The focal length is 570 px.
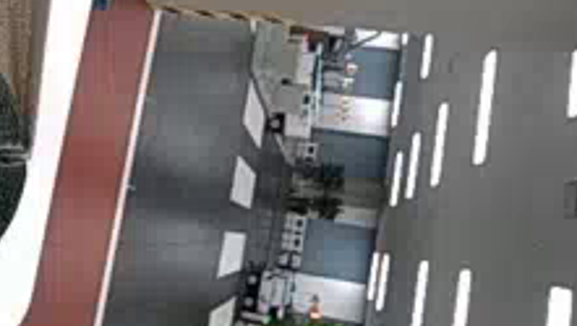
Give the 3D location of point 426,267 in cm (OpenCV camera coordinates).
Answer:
(197.7, 152.0, 859.4)

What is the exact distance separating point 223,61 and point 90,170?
2.791 metres

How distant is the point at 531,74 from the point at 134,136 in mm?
3749

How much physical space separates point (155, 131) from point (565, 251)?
2856mm

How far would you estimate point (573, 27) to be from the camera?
8.687 ft

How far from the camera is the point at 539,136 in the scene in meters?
4.886

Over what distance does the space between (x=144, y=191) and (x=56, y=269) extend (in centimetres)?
118.5

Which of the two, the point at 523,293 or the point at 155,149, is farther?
the point at 523,293

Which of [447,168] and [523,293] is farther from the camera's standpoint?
[447,168]

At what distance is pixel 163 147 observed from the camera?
12.606 feet

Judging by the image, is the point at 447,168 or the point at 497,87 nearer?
the point at 497,87

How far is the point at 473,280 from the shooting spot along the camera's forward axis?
6.167 m

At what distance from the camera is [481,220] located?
622.4 centimetres

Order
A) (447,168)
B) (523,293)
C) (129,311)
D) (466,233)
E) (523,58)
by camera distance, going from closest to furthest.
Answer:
1. (129,311)
2. (523,293)
3. (523,58)
4. (466,233)
5. (447,168)

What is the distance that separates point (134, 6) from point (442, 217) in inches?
245.35

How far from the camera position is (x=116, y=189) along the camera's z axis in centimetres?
306.2

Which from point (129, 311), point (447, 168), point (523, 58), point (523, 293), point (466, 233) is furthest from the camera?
point (447, 168)

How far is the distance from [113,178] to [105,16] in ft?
2.925

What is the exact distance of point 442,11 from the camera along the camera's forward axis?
8.665 ft

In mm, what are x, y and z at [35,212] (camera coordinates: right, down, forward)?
(-254, 50, 541)

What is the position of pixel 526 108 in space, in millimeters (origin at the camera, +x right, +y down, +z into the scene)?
(2078, -489, 5300)

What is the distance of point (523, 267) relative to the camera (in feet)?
15.741

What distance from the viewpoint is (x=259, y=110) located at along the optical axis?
8.028 metres
